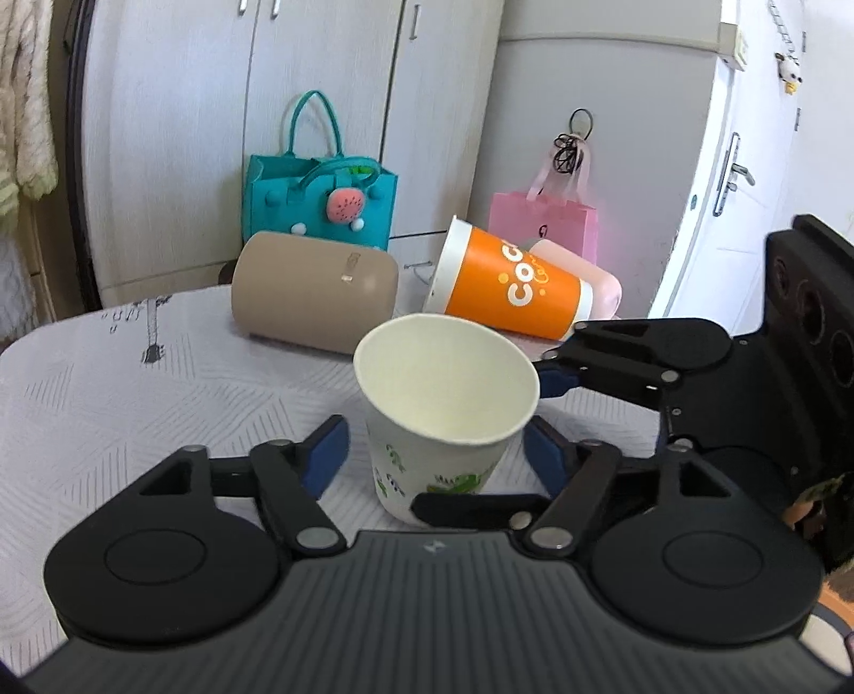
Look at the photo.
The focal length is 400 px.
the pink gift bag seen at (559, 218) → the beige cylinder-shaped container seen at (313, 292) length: 78cm
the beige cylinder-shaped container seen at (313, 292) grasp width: 7cm
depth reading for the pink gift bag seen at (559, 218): 88cm
